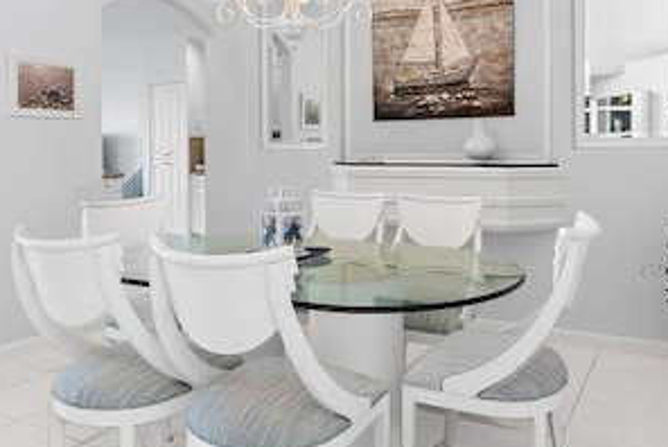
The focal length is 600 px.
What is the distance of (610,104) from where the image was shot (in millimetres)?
3500

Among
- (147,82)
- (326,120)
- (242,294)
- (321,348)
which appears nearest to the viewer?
(242,294)

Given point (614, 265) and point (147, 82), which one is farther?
point (147, 82)

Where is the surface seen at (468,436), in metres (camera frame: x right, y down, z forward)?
(0.57, 0.87, 2.55)

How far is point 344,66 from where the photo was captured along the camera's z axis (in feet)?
14.1

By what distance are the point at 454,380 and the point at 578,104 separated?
230 centimetres

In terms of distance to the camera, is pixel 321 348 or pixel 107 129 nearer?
pixel 321 348

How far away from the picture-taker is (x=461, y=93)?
153 inches

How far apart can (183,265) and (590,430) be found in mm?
1916

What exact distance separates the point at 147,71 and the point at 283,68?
14.8ft

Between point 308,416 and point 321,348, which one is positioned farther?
point 321,348

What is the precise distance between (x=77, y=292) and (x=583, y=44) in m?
3.03

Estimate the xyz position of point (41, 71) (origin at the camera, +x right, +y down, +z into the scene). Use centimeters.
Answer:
(-173, -93, 372)

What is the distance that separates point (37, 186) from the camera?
12.5 ft

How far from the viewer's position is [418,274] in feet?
7.30

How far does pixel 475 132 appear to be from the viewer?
3.77 m

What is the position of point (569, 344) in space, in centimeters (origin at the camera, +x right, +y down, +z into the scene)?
(144, 72, 361)

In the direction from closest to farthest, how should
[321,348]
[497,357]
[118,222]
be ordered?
1. [497,357]
2. [321,348]
3. [118,222]

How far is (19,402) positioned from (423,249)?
204 cm

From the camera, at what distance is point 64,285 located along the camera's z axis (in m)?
1.93

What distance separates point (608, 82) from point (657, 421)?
2.02 metres

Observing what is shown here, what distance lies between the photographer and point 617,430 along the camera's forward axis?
8.29 feet

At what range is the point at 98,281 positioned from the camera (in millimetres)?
1900
